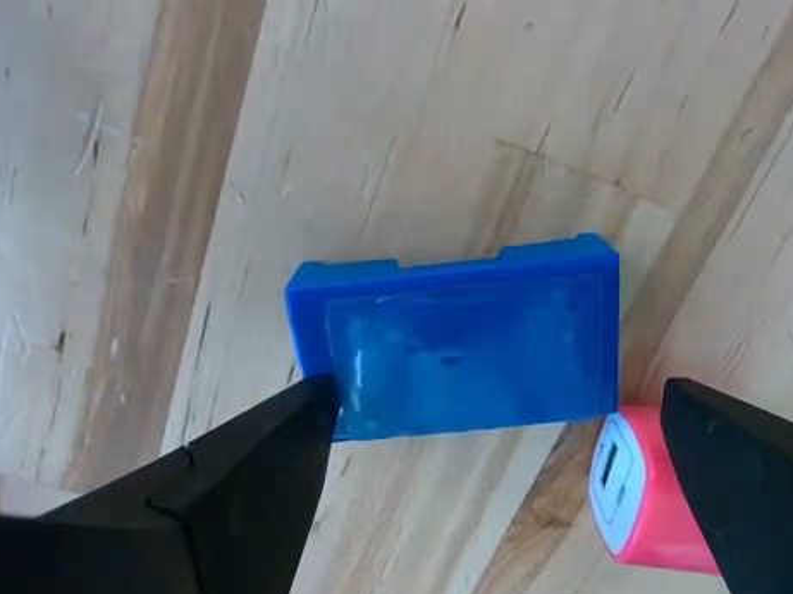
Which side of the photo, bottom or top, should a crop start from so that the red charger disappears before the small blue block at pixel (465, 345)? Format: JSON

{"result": "bottom"}

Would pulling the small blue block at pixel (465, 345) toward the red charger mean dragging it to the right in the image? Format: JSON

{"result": "yes"}

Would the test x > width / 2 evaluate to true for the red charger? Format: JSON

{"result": "yes"}

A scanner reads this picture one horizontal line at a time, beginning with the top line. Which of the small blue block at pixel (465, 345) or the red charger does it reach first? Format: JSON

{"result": "the small blue block"}

